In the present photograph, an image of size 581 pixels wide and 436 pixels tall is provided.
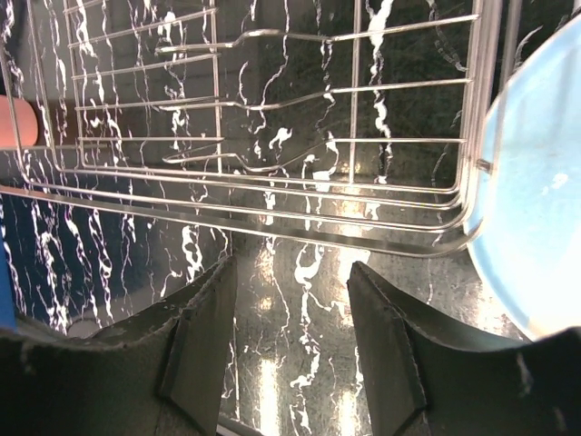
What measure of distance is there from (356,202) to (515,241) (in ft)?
0.329

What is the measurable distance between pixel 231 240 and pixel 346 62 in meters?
0.176

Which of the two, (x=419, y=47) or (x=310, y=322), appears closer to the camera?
(x=419, y=47)

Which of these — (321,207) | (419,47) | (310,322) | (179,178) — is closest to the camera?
(419,47)

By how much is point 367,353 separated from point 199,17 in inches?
11.63

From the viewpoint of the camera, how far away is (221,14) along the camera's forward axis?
0.920 feet

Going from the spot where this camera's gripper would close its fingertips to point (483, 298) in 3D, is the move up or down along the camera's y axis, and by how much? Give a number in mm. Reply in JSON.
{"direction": "down", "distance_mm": 29}

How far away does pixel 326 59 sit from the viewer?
0.800ft

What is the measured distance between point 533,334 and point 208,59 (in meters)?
0.304

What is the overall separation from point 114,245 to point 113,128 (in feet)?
0.444

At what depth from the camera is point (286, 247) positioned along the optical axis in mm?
292

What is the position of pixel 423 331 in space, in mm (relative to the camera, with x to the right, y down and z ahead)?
(28, 23, 75)

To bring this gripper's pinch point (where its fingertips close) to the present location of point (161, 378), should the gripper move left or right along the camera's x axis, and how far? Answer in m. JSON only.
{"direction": "left", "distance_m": 0.024}

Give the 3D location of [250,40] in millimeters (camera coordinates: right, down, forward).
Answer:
(-34, -139, 271)

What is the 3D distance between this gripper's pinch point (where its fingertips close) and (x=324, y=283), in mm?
136

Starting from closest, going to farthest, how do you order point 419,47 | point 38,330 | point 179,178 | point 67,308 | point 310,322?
point 419,47
point 310,322
point 179,178
point 67,308
point 38,330

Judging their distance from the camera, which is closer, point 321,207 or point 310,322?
point 321,207

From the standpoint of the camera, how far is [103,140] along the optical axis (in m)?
0.389

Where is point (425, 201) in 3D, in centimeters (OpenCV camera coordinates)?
(8.5, -1.3, 22.9)

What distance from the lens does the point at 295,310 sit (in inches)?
11.80

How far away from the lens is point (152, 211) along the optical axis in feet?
1.215

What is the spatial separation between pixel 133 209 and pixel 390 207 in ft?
0.920

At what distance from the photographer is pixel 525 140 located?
0.189m

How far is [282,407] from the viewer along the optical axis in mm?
330

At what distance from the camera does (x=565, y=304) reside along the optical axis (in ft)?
0.639

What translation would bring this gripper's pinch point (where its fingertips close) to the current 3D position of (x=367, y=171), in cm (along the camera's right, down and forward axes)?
(5.2, -5.4, 9.6)

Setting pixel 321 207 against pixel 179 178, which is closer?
pixel 321 207
